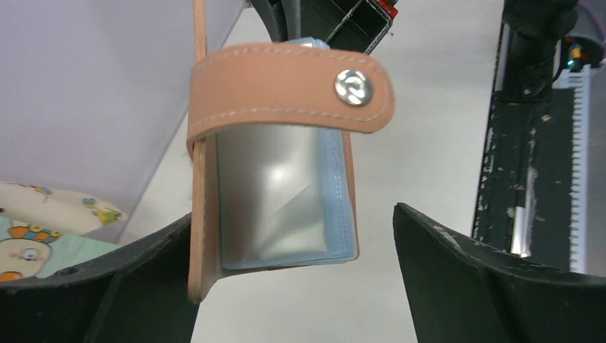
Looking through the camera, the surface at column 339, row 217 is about 11.7 cm away.
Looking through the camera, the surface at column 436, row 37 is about 63.9 cm away.
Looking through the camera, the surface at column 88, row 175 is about 66.4 cm away.
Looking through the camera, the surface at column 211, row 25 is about 89.0 cm away.
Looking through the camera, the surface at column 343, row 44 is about 19.1 cm away.
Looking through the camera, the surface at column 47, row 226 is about 43.0 cm away.
